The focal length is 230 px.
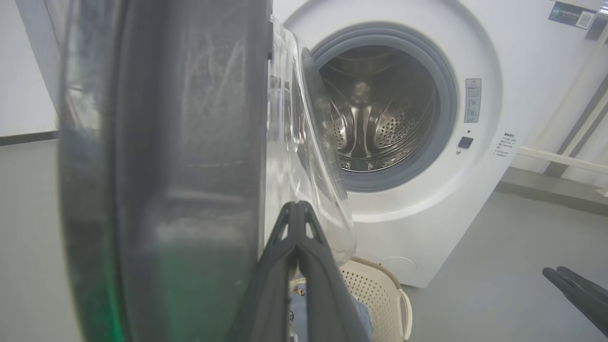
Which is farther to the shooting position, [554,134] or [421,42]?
[554,134]

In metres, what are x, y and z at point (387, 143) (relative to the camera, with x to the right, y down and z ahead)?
(0.182, -0.047, 0.506)

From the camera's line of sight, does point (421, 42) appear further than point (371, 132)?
No

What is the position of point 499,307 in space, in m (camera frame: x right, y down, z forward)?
(0.552, 0.394, 0.636)

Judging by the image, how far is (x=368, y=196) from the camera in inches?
21.54

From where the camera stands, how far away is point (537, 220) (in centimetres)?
101.6

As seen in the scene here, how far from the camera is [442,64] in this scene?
0.381 m

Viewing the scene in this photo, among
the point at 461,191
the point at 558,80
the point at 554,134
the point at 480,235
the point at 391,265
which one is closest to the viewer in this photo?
the point at 558,80

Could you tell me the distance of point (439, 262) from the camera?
582 millimetres

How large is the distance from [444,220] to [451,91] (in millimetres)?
278

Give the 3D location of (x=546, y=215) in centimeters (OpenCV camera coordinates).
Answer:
(113.9, 23.1, 105.4)

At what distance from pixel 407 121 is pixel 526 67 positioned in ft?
0.631

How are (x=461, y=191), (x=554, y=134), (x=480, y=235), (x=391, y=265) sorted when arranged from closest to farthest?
(x=461, y=191)
(x=391, y=265)
(x=480, y=235)
(x=554, y=134)

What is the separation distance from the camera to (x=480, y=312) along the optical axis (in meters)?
0.619

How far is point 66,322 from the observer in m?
0.482

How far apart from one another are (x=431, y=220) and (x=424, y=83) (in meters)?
0.295

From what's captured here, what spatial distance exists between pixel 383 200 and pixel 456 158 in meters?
0.171

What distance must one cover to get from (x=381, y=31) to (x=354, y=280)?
1.774 ft

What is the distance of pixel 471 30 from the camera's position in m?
0.347

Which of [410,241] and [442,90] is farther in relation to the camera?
[410,241]

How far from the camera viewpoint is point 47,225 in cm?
67.6

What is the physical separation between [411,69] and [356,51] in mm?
102

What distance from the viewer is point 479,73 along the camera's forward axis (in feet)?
1.243
